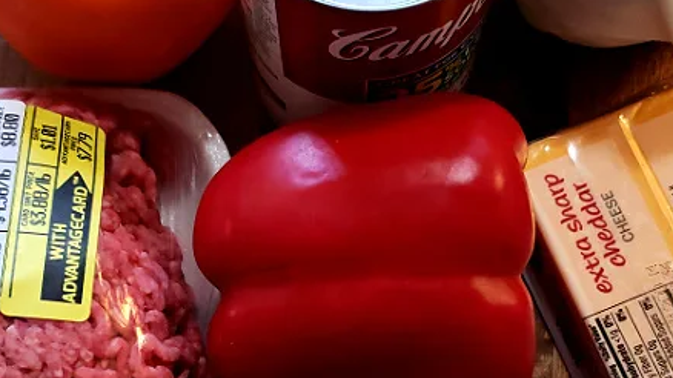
> Tell me how far into the scene the red bell pepper @ (375, 269) sits, measured from the camera. (Unit: centimetres)
35
